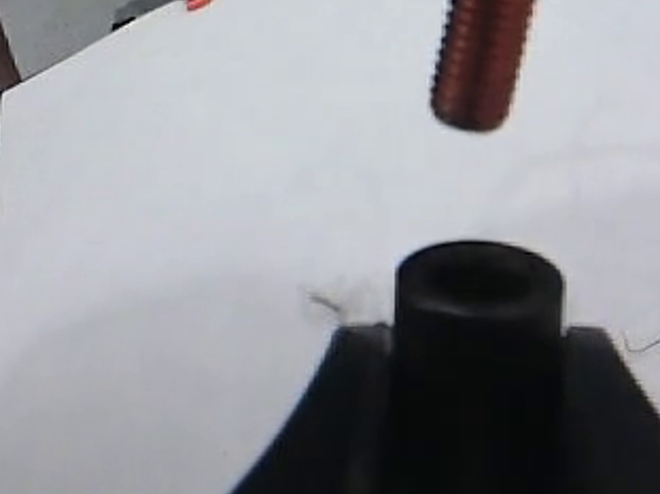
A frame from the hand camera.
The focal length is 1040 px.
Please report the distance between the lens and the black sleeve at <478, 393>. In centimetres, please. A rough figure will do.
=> around 11 centimetres
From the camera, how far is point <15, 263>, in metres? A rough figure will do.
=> around 0.51 metres
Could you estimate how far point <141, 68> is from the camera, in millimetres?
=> around 595 millimetres
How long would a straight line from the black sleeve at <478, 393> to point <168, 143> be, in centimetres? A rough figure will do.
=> around 43 centimetres
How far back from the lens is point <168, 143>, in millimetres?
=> around 525 millimetres
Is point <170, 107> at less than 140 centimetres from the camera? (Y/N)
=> Y
